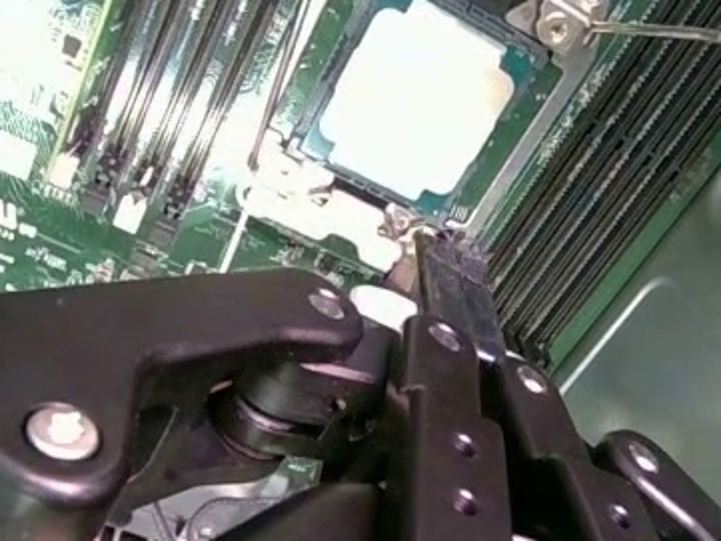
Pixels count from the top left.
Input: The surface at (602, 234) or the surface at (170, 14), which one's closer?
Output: The surface at (170, 14).
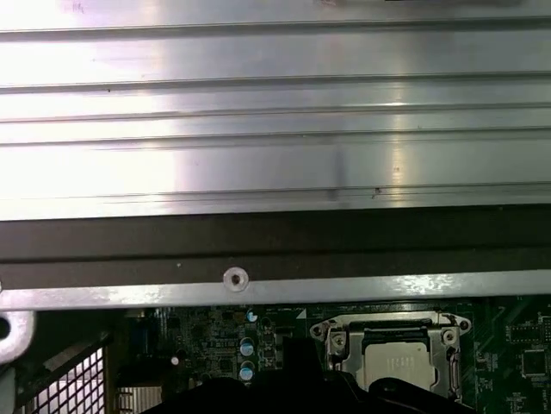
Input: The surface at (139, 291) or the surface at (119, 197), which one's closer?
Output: The surface at (139, 291).
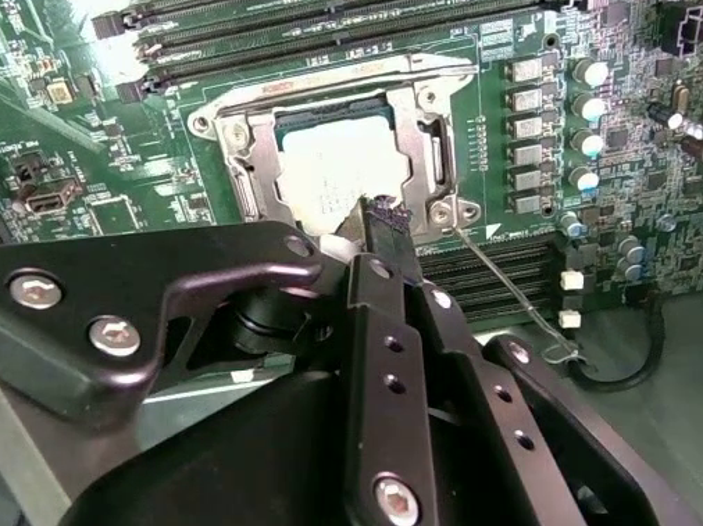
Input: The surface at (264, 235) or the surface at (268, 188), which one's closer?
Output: The surface at (264, 235).
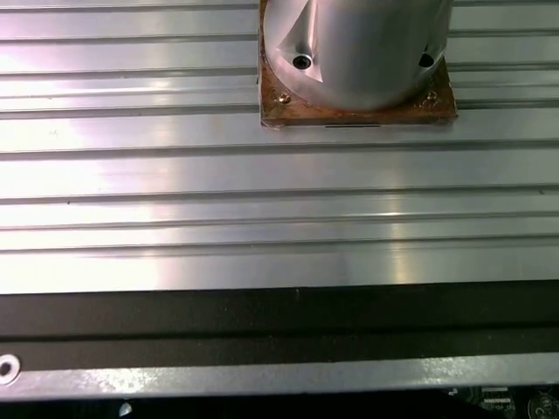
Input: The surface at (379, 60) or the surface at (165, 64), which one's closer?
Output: The surface at (379, 60).
